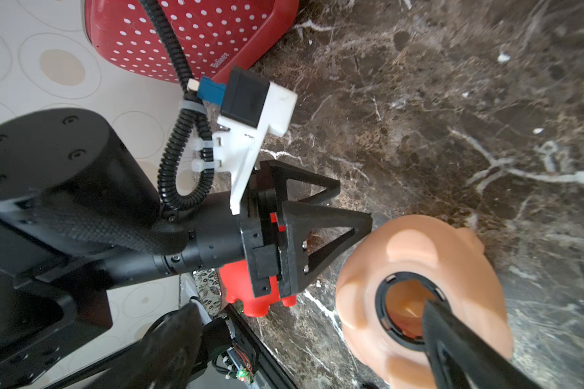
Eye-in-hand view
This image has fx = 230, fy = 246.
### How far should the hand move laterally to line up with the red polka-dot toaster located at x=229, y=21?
Left by 0.101 metres

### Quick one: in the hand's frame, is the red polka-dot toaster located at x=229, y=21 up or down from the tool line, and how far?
Up by 0.131 metres

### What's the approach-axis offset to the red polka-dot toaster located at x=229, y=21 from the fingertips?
0.265 metres

